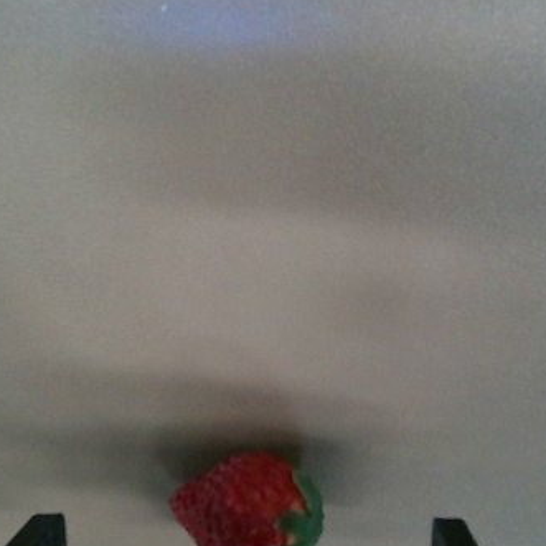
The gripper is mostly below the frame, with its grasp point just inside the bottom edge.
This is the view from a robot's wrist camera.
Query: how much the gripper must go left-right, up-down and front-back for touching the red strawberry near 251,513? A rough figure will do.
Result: 0 millimeters to the left / 11 millimeters up / 12 millimeters back
